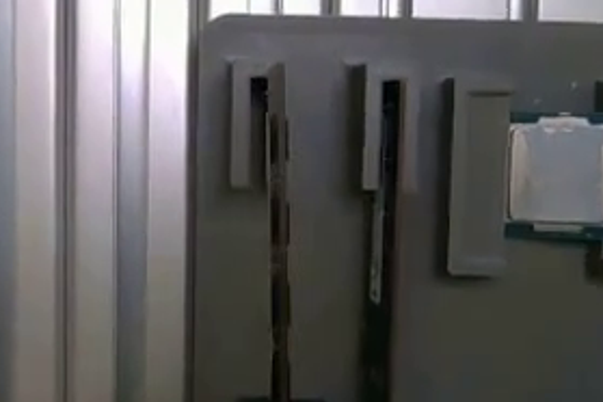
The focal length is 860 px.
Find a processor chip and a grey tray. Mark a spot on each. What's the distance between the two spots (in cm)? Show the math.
Processor chip: pixel (567, 176), depth ≈ 24.8 cm
Grey tray: pixel (476, 400), depth ≈ 26.2 cm
Offset across the image ≈ 7.2 cm
Depth offset = 26.2 − 24.8 = 1.4 cm
Total distance = √(offset across the image² + depth offset²) = √(7.2² + 1.4²) = 7.3 cm
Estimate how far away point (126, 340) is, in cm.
26.5
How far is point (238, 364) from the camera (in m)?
0.259
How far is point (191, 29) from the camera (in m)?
0.257
